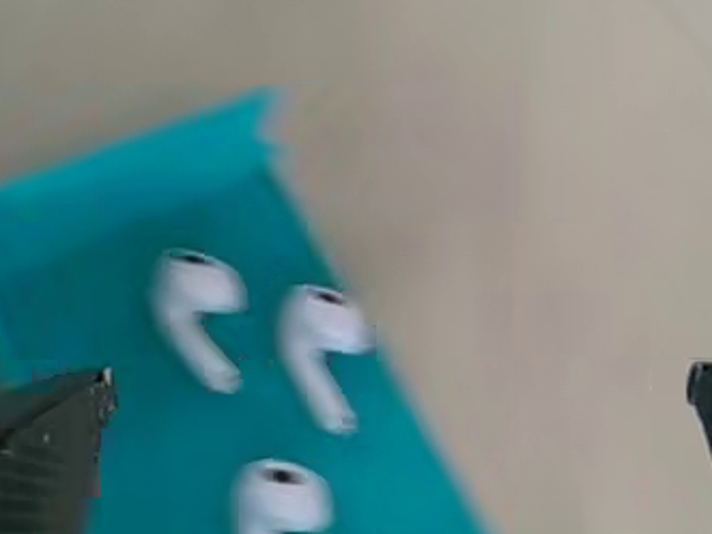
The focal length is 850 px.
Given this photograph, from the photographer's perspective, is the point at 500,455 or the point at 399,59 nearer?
the point at 500,455

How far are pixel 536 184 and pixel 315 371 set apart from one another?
0.286 ft

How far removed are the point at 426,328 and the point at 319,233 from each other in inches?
1.43

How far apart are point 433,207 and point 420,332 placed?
0.04m

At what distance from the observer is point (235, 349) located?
197 millimetres

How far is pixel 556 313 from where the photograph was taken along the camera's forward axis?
218 millimetres

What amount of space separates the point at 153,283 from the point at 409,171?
7.5cm

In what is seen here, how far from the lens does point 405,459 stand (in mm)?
192

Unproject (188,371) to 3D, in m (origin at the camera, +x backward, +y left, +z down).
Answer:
(-0.193, 0.038, 0.024)

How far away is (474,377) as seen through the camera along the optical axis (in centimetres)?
20.6

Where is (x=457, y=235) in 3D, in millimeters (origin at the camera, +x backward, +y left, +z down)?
(-225, -27, -8)

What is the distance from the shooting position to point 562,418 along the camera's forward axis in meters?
0.20

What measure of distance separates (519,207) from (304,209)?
0.06 m

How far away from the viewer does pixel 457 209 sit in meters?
0.23

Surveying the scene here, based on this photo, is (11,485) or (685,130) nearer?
(11,485)

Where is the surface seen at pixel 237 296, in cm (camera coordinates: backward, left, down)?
(-20.4, 2.8, 0.7)

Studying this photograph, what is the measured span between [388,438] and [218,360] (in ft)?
0.14

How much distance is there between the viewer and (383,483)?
189mm

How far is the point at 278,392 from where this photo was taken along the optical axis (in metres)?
0.19

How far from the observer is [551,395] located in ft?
0.68

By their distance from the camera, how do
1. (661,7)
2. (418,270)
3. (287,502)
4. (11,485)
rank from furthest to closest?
(661,7), (418,270), (287,502), (11,485)

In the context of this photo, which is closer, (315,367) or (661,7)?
(315,367)

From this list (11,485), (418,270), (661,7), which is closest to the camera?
(11,485)
